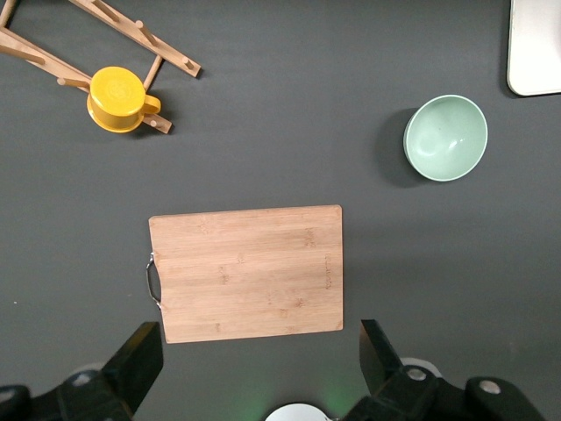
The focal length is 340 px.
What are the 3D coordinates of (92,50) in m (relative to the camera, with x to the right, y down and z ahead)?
(-0.299, -0.257, 0.527)

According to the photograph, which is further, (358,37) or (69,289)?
(69,289)

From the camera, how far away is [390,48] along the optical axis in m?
0.556

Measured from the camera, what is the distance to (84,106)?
1.785 ft

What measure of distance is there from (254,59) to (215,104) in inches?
3.81

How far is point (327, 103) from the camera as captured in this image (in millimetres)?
567

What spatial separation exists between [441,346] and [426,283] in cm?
14.4

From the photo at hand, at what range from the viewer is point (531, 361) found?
0.698 metres

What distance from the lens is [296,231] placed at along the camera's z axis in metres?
0.597

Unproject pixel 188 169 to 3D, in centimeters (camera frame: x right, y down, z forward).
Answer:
(-16.1, -7.5, 57.5)

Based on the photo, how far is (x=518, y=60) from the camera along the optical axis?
1.861 feet

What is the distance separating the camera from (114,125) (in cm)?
49.0

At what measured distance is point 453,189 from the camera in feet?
2.008

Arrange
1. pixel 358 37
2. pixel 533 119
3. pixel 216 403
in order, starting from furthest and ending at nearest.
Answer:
pixel 216 403
pixel 533 119
pixel 358 37

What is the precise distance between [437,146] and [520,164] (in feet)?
0.540

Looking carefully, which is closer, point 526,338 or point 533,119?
point 533,119

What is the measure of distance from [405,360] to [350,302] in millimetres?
165
